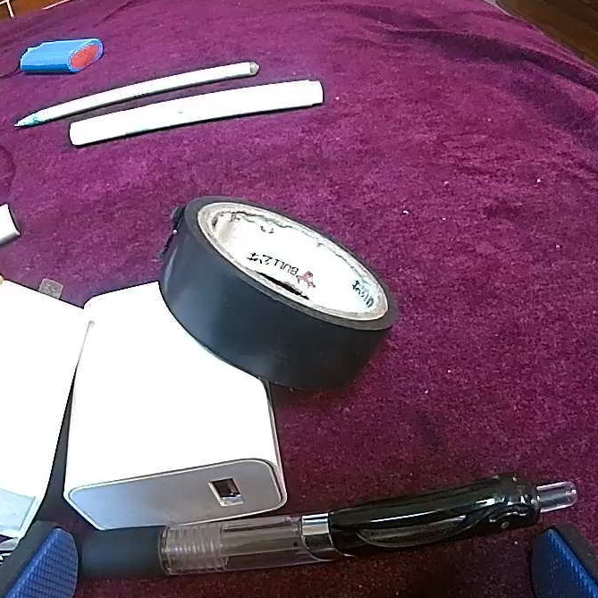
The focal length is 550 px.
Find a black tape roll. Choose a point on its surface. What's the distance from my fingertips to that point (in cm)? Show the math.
Where the fingertips would meet: pixel (308, 518), depth ≈ 12.9 cm
Black tape roll: pixel (285, 305), depth ≈ 10.9 cm
Forward = object depth - fingertip depth = 10.9 - 12.9 = -2.0 cm
Right of the fingertips ≈ -0.5 cm
Down from the fingertips ≈ -4.9 cm
Straight-line distance = sqrt(forward^2 + right^2 + down^2) = sqrt((-2.0)^2 + (-0.5)^2 + (-4.9)^2) = 5.3 cm
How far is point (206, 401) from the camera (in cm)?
11.2
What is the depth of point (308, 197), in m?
0.20
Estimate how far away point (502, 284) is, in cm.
16.2
